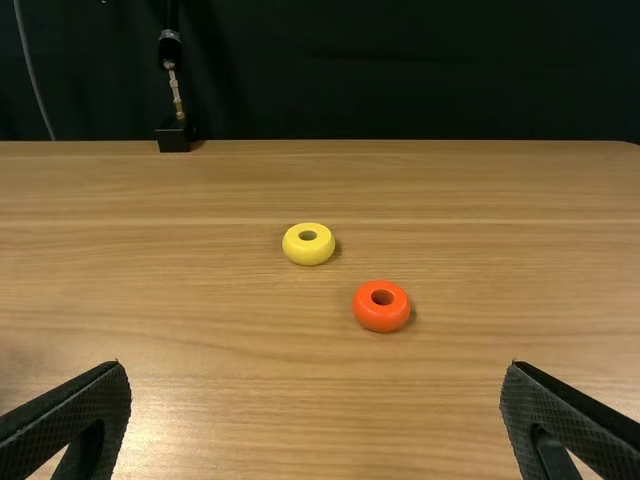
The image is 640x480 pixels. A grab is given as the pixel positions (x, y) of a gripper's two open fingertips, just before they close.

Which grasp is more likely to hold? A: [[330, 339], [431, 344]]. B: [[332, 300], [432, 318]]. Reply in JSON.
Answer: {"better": "B", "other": "misses"}

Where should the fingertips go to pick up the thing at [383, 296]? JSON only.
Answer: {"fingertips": [[340, 307], [422, 319]]}

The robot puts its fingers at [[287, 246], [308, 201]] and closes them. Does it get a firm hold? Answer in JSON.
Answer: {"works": false, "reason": "finger_hits_object"}

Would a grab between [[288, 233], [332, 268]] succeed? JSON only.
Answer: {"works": true}

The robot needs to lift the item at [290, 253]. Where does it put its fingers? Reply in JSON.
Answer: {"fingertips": [[273, 251], [344, 249]]}

